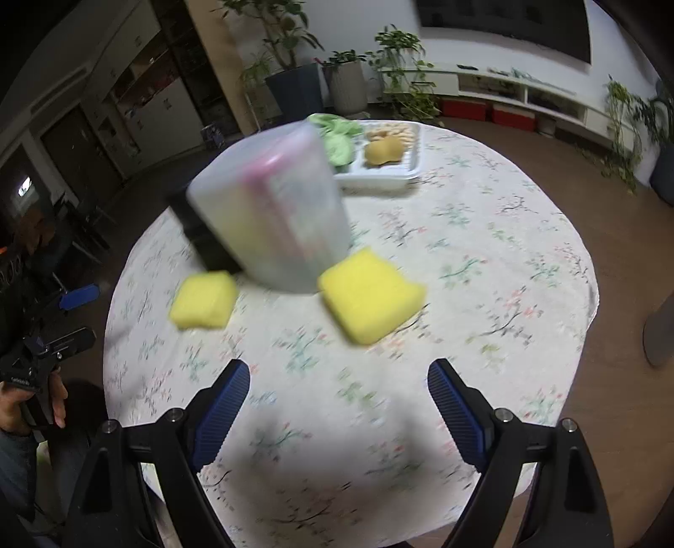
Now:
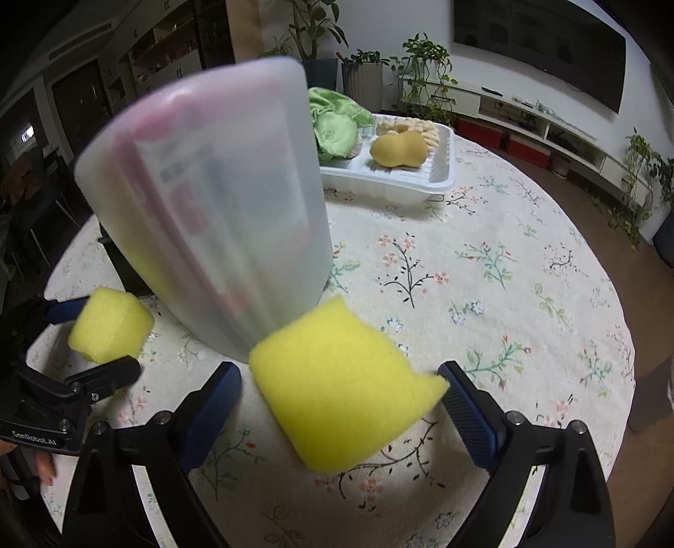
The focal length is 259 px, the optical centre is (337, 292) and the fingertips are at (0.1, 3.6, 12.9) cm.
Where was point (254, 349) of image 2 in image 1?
[319, 279]
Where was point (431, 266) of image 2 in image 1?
[414, 224]
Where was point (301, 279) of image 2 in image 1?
[337, 239]
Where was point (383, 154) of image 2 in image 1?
[373, 156]
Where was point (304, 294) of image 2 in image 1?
[339, 250]
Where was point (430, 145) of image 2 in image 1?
[407, 141]
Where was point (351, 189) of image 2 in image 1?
[356, 186]
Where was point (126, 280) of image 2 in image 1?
[212, 265]
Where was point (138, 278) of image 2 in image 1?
[228, 259]
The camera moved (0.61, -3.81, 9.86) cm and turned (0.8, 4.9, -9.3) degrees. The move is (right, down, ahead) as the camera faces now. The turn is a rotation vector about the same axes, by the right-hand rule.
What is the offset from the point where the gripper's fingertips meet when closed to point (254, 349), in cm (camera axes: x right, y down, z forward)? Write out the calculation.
In image 1: (319, 279)
Lens distortion: small
Without the rotation = (319, 279) rotated by (-0.8, -4.9, 9.3) degrees = (299, 278)
Shift in y = 278 - 349 = -71 px
Pixels from centre = 278 - 292 = -14 px
Depth = (focal length * move down - pixels from centre * move ahead) / shift = (259 * (-3.81) - (-14) * 9.86) / (-71) = (-986.79 - (-138.04)) / (-71) = -848.75 / (-71) = 12.0 cm
Right of the camera ≈ -4.0 cm
Down from the camera ≈ 2.8 cm
Offset = (right, down, depth) - fingertips = (-4.0, 2.8, 12.0) - (0.1, 3.6, 12.9) = (-4.1, -0.8, -0.9) cm
Between the fingers? maybe
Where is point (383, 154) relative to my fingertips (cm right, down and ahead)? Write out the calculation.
In image 1: (373, 156)
Lens distortion: too large to triangulate
Depth ≈ 22.2 cm
Right of the camera ≈ 4.4 cm
Down from the camera ≈ -13.4 cm
Offset = (right, down, depth) - fingertips = (4.4, -13.4, 22.2) - (0.1, 3.6, 12.9) = (4.3, -17.0, 9.3) cm
Between the fingers? no
